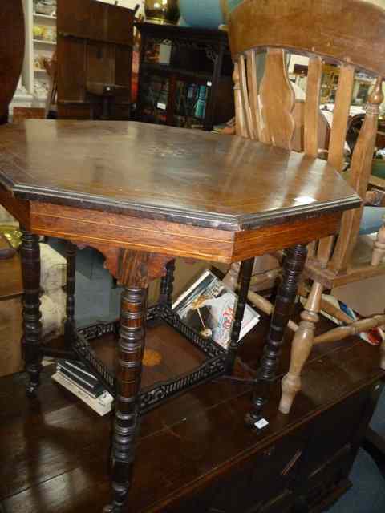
Seen from the camera, of the turned table leg at 278,328 and the surface at 212,43 the further one is the surface at 212,43.
The camera sees the wooden panel at 131,232 at a depth of 4.0 feet.
As far as I can tell, the wooden cabinet at 295,465 is 6.1 feet from the camera.
